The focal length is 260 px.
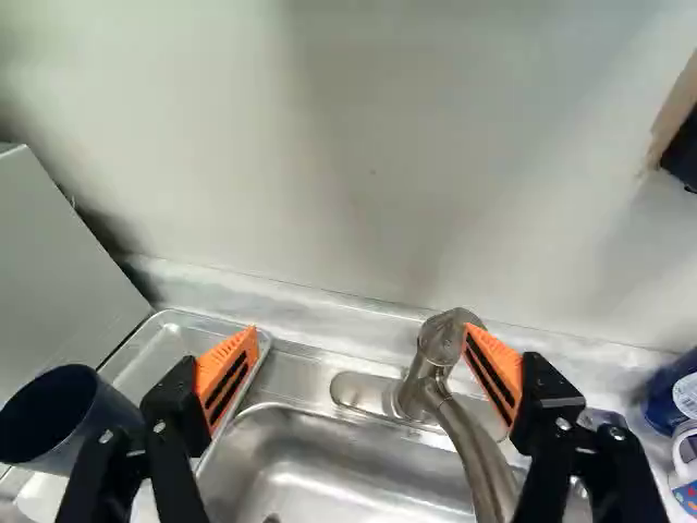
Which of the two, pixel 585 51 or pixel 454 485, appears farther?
pixel 454 485

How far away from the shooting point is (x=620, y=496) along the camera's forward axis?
0.261ft

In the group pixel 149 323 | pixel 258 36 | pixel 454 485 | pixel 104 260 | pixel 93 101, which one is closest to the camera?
pixel 258 36

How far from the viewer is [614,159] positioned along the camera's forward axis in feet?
0.738

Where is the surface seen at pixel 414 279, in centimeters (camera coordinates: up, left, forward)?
(-1.1, -8.0, 37.7)

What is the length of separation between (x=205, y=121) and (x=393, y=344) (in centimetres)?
40.2

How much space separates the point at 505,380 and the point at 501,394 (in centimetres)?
1.1

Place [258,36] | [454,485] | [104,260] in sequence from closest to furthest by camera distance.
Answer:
[258,36], [104,260], [454,485]

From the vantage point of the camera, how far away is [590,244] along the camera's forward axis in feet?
0.927

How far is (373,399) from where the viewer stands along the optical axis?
0.397m

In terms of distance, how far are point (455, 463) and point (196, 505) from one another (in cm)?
41.0

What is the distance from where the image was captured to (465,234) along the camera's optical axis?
0.309m

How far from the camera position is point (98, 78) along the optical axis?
10.90 inches

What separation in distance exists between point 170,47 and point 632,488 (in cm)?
42.5

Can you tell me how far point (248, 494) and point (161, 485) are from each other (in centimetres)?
49.9

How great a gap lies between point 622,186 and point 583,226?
1.84 inches

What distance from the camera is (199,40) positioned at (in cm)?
23.3

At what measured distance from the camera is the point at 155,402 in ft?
0.340

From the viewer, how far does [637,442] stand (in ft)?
0.308

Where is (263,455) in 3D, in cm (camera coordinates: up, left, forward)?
(-32.2, 16.7, 45.2)

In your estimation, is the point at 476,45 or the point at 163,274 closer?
the point at 476,45

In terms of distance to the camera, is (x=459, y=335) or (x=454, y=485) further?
(x=454, y=485)

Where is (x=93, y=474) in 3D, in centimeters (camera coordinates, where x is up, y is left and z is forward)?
(-7.0, 9.2, 8.6)
